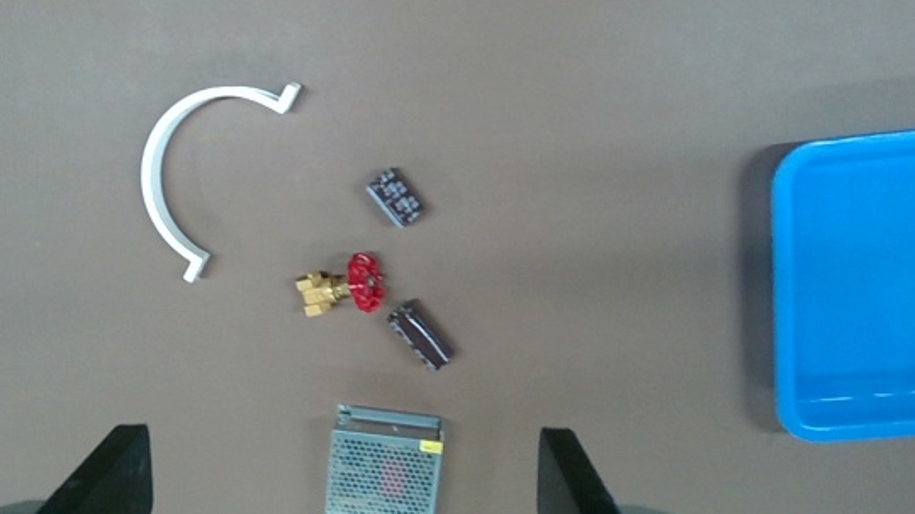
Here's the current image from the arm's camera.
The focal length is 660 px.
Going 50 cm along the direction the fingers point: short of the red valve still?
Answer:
Nope
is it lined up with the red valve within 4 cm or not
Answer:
Yep
